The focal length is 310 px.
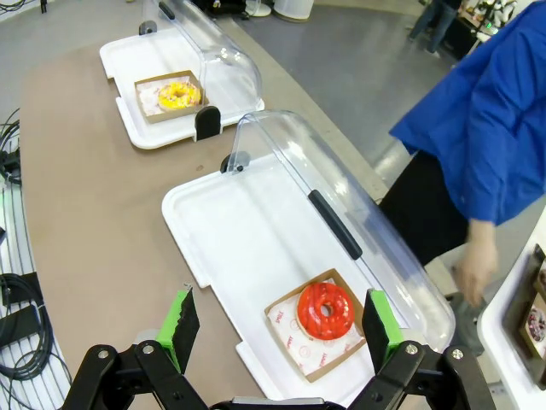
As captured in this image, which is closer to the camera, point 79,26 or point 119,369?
point 119,369

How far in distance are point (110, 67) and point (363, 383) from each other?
87.7 centimetres

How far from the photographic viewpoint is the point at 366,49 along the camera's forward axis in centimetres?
285.5

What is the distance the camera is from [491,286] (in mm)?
1664

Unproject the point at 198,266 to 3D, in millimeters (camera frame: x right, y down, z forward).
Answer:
(-114, 84, 457)

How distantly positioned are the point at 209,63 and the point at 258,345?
1.582 ft

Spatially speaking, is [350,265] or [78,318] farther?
[350,265]

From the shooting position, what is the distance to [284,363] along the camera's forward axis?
1.406 feet

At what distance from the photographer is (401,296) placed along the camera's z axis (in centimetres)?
32.8

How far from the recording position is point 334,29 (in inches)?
116.52

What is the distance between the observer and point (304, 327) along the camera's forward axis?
1.463ft

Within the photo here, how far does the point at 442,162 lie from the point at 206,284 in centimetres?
49.0

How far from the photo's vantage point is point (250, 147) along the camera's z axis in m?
0.517

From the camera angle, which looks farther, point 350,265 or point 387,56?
point 387,56

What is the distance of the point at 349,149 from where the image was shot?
77.97 inches

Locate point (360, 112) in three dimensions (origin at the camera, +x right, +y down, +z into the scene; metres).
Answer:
(0.669, -0.762, 2.230)

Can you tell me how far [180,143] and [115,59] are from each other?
375mm
